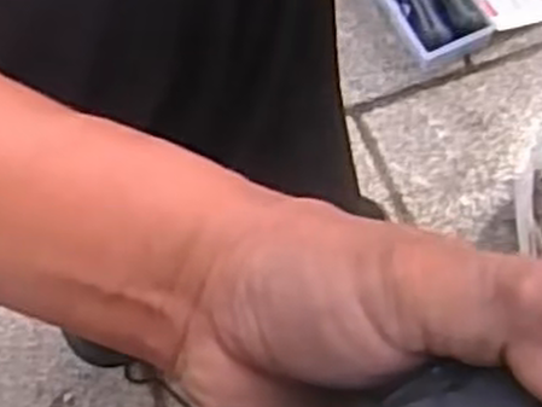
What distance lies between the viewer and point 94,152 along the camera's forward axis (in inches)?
11.19

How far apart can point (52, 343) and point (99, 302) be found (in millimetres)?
536

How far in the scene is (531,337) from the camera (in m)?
0.214

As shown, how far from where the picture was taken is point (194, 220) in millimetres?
273

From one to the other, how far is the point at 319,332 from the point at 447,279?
0.038 m

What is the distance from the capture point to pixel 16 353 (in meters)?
0.799

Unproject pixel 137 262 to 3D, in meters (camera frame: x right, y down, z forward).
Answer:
(-0.041, 0.018, 0.280)

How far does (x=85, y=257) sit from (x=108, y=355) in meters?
0.493

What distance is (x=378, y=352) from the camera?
241 millimetres

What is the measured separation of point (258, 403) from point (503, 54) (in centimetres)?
67.2

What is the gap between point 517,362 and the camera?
217 mm

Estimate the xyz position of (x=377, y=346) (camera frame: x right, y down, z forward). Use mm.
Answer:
(27, 36, 240)

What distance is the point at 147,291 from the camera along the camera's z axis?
11.11 inches

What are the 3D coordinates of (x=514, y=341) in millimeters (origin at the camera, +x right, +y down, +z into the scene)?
(55, 31, 216)

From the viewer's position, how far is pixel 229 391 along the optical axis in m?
0.281

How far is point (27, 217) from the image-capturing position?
282 millimetres

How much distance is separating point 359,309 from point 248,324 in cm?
3.7
